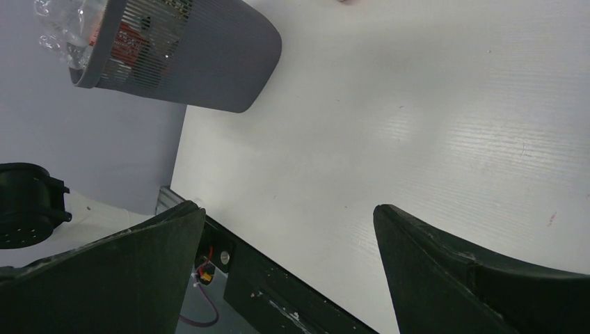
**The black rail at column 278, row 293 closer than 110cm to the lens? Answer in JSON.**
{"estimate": true}

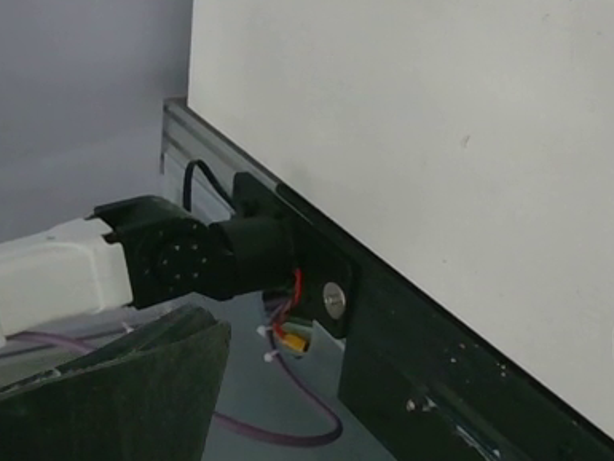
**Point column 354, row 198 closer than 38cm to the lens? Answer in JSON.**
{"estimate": false}

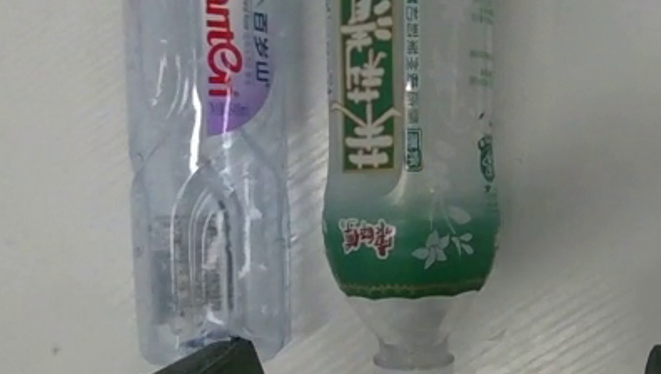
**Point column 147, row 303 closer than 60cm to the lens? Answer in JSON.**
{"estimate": true}

